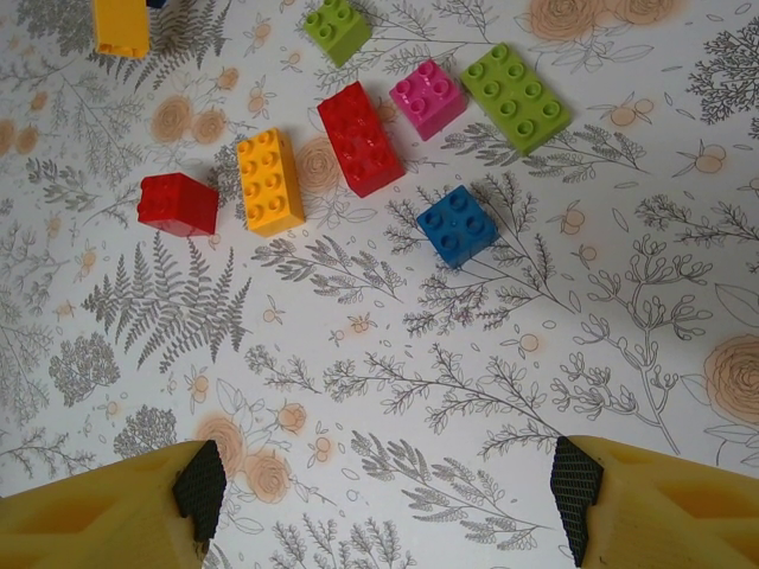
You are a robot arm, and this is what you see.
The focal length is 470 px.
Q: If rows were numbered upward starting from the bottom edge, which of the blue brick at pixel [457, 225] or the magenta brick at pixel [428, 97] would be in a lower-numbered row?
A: The blue brick.
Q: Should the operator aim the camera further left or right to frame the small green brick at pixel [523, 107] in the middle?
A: Right.
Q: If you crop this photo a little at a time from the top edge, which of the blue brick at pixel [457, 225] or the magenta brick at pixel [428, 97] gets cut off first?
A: The magenta brick.
